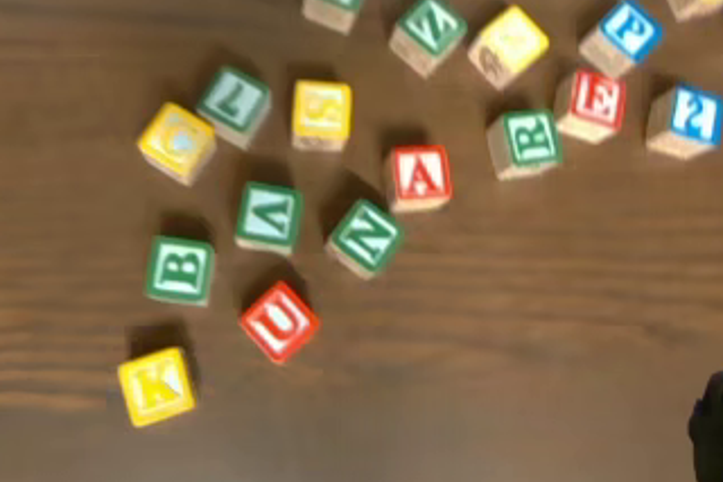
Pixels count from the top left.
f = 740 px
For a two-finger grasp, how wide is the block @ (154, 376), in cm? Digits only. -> 3
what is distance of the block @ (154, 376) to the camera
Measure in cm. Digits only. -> 35
